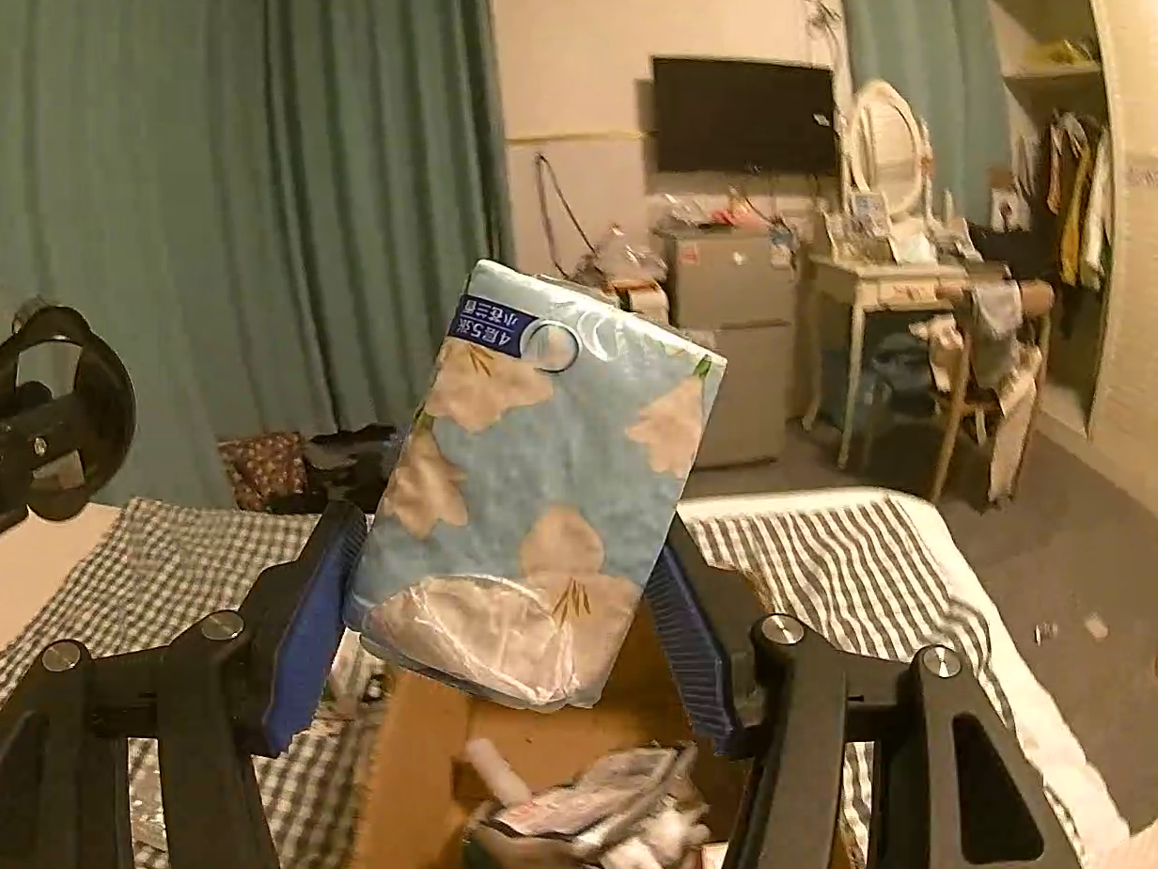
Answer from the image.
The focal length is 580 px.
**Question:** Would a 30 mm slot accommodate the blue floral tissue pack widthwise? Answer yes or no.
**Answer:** No

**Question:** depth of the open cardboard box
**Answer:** 296 mm.

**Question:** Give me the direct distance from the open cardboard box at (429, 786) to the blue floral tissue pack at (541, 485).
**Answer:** 325 mm or so.

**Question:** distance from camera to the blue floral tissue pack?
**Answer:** 95 mm from the camera.

